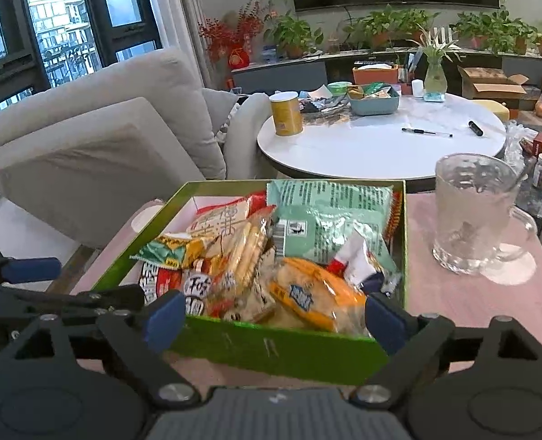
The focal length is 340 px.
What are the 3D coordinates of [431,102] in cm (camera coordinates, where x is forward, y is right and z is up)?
(101.8, 55.5, 40.5)

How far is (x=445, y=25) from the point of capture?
1936 millimetres

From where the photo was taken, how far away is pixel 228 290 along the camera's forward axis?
26.6 centimetres

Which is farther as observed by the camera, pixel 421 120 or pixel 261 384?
pixel 421 120

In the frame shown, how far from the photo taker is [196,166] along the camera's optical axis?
2.324 ft

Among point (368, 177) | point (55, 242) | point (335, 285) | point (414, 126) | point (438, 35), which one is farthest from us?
point (438, 35)

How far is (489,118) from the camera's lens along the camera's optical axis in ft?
2.768

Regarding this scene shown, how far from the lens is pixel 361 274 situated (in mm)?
257

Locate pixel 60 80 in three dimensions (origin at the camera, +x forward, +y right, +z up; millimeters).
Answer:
(1336, -1056, 696)

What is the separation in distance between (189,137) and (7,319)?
600 millimetres

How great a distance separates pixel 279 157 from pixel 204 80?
71.23 inches

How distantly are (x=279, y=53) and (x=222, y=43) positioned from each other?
43.9 centimetres

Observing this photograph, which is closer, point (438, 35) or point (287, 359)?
point (287, 359)

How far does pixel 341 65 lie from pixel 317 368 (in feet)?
7.591

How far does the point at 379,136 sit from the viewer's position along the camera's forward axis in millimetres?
853

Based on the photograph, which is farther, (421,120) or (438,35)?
(438,35)

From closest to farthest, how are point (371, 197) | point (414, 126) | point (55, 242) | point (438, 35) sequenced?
point (371, 197), point (414, 126), point (55, 242), point (438, 35)

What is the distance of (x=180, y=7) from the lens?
1.970 m

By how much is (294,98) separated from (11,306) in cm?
91.3

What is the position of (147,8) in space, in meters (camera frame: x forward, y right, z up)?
(1.927, -0.880, 1.496)

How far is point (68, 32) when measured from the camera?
133.3 centimetres

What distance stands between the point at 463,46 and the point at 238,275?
2.598 m

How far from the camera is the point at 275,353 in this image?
237 mm
